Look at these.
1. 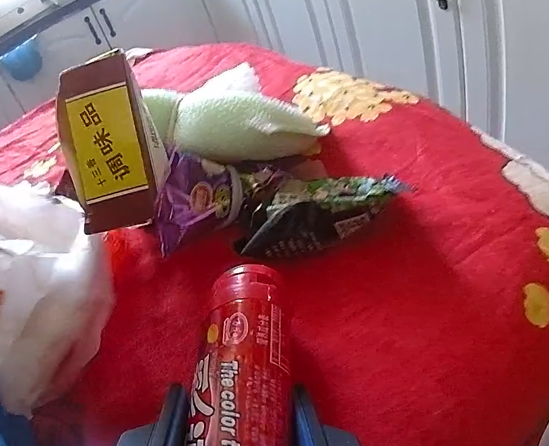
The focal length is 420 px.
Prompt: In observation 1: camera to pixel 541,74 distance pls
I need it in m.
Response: The photo places pixel 541,74 at a depth of 0.509 m.

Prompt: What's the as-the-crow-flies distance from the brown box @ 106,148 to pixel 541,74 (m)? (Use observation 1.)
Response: The distance from the brown box @ 106,148 to pixel 541,74 is 0.634 m.

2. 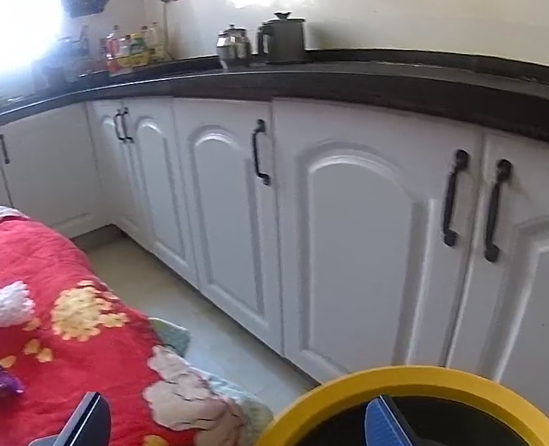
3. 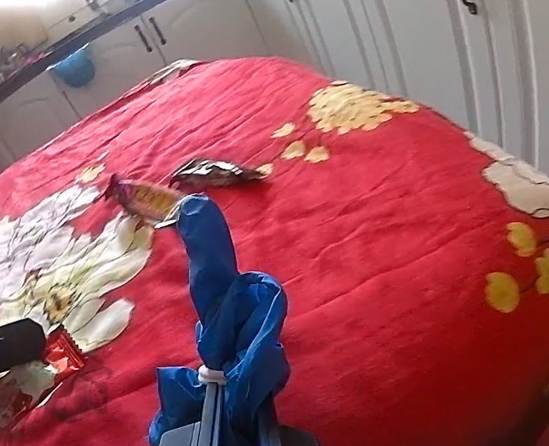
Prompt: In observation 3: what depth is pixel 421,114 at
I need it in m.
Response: The camera sees pixel 421,114 at a depth of 0.258 m.

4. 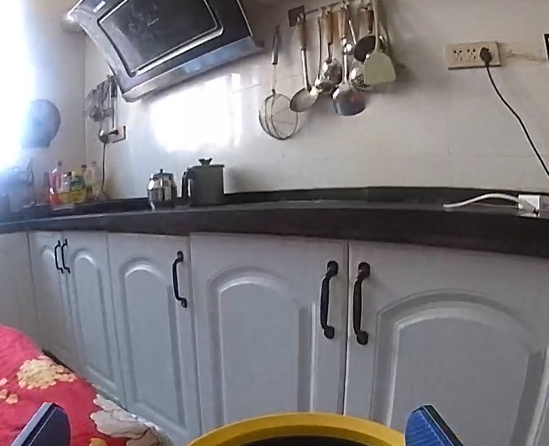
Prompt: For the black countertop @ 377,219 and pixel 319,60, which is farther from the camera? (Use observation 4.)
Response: Given the black countertop @ 377,219 and pixel 319,60, the farther one from the lens is pixel 319,60.

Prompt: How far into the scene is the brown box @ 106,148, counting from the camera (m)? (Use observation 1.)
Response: The z-distance from the camera to the brown box @ 106,148 is 0.129 m.

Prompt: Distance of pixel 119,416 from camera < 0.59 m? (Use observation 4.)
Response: yes

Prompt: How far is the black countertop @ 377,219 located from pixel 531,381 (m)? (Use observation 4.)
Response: Going straight from the black countertop @ 377,219 to pixel 531,381 covers 0.312 m.

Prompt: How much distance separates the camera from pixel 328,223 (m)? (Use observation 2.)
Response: The scene depth at pixel 328,223 is 0.702 m.

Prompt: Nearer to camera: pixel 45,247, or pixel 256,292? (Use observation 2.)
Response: Of pixel 45,247 and pixel 256,292, the shallower in depth is pixel 45,247.

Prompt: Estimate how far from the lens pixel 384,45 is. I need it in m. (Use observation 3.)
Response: The camera is separated from pixel 384,45 by 0.940 m.

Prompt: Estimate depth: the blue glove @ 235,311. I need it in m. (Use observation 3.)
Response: In camera coordinates, the blue glove @ 235,311 has a depth of 0.116 m.

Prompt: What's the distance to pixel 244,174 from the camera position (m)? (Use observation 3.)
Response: From where the picture was taken, pixel 244,174 is about 0.278 m away.

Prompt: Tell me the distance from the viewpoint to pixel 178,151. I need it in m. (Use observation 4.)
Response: Pixel 178,151 sits 1.791 m from the camera.

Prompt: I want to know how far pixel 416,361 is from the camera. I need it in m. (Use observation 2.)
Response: Pixel 416,361 appears at a camera distance of 0.618 m.

